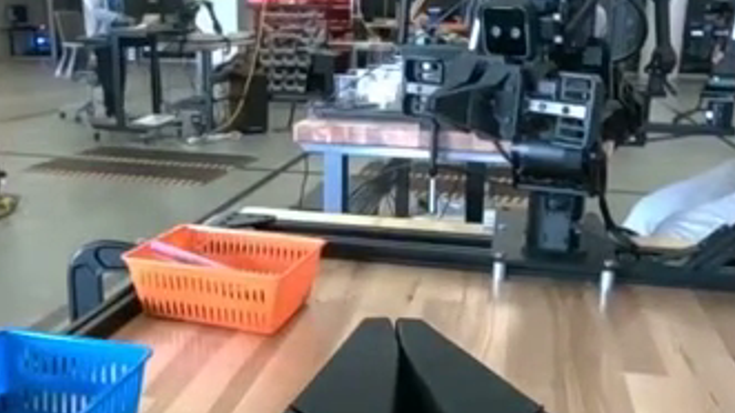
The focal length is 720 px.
Query: How far back from the lens is the point at column 3, row 58 in mm?
Result: 5324
Query: How far back from the lens is the point at column 605, row 212 in mm?
Result: 739
Query: How far back from the lens is the point at column 673, row 387 in mm?
Result: 533
Query: How far back from the lens is the point at column 527, row 387 in mm?
Result: 531
